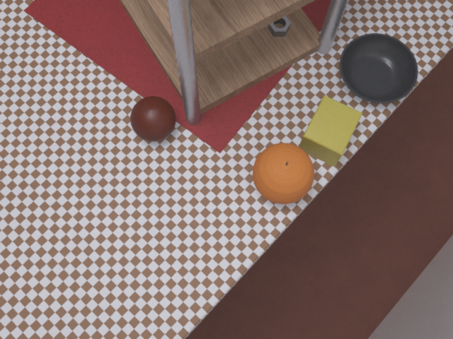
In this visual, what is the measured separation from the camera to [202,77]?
69.7 centimetres

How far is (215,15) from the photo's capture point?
567 millimetres

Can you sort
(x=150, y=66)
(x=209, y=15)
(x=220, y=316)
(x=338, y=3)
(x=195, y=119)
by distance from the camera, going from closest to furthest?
1. (x=209, y=15)
2. (x=338, y=3)
3. (x=195, y=119)
4. (x=150, y=66)
5. (x=220, y=316)

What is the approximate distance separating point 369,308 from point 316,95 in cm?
82.6

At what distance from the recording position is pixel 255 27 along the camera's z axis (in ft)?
1.878

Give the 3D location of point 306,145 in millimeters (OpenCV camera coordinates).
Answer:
(100, -30, 661)

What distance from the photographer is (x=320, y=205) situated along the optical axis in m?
1.438

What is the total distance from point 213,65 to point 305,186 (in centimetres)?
20.9

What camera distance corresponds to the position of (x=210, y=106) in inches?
27.27

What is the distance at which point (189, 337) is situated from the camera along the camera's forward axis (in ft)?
4.370

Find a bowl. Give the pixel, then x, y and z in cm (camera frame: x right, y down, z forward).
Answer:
[379,68], at (20.6, -13.7, 72.0)

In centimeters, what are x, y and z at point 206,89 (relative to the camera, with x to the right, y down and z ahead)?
(-2.6, -10.4, 69.1)

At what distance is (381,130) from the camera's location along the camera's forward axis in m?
1.506

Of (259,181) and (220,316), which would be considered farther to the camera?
(220,316)

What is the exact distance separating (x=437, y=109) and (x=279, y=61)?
0.982m

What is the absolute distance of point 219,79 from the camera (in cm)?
69.6

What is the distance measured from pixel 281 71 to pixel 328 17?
0.325ft

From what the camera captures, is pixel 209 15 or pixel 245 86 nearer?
pixel 209 15

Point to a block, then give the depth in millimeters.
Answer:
[330,131], 644 millimeters
